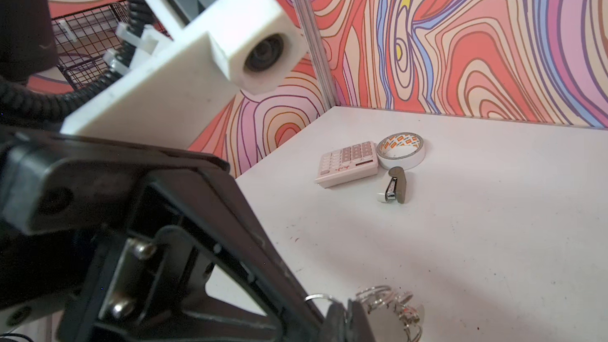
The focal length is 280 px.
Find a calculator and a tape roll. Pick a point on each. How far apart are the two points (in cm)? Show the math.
Calculator: at (350, 163), depth ≈ 53.6 cm
Tape roll: at (400, 149), depth ≈ 53.9 cm
Offset in the image plane ≈ 10.0 cm
Depth offset = 53.9 − 53.6 = 0.3 cm
Distance = √(offset in the image plane² + depth offset²) = √(10.0² + 0.3²) = 10.0 cm
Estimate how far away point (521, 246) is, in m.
0.332
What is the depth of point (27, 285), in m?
0.092
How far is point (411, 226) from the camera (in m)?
0.405
